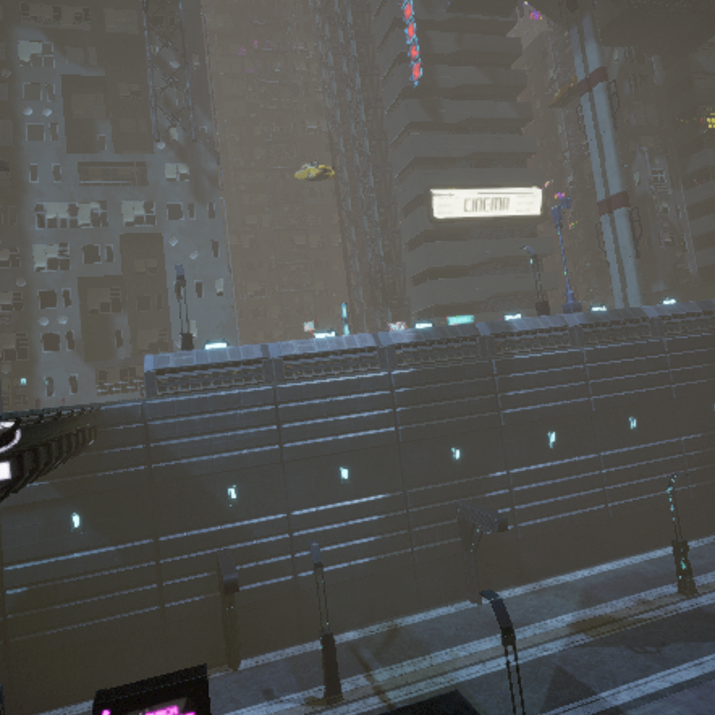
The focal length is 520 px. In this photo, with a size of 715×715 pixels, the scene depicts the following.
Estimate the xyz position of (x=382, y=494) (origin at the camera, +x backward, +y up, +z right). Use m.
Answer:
(-26.42, -6.76, 1.15)

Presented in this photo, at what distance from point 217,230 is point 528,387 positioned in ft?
80.8

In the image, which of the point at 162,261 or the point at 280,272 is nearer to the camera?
the point at 162,261

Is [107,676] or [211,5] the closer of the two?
[107,676]

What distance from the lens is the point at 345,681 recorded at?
21251 millimetres

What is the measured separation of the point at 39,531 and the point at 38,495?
59.6 inches

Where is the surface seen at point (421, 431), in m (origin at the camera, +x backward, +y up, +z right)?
(-27.06, -3.69, 3.17)

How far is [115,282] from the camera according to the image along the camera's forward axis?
37.0 m

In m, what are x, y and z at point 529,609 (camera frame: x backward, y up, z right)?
(-25.88, -11.87, 8.07)

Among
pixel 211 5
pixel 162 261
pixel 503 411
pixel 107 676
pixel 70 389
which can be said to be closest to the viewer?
pixel 107 676

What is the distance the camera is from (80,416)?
17.3 meters

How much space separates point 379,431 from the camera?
86.4 feet

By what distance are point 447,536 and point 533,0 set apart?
4347 cm

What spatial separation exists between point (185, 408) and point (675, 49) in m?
53.8

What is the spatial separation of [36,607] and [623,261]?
3913 cm

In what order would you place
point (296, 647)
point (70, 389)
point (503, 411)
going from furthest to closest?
point (70, 389) → point (503, 411) → point (296, 647)

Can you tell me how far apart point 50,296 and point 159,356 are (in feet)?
53.6

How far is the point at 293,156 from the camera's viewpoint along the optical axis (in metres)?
66.6

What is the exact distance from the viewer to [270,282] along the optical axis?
64.5m

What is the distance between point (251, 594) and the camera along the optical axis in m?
23.7

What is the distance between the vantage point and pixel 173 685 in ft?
36.1

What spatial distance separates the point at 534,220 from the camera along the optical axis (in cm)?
4492

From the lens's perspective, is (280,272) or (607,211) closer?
(607,211)
